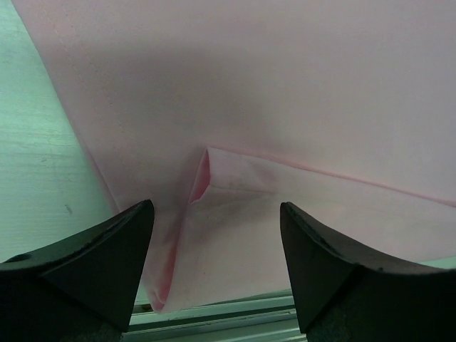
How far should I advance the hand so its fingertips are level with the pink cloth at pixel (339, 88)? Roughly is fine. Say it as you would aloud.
Fifty-five millimetres.
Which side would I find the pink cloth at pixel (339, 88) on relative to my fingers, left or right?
Right.
